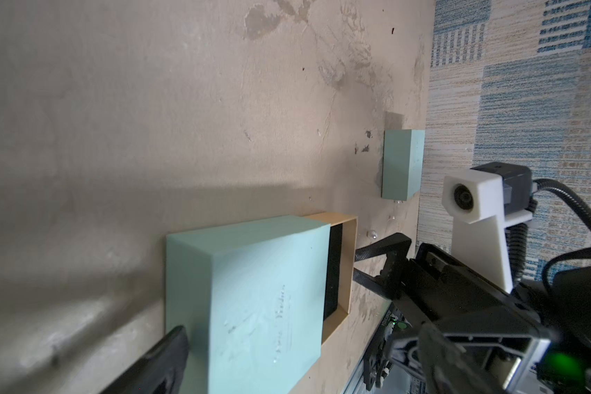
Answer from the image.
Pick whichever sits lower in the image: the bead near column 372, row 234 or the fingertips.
the fingertips
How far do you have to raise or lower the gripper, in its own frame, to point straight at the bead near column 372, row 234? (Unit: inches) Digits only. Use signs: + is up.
-3.5
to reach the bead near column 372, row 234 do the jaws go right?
yep
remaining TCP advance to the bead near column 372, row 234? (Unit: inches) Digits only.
7.8
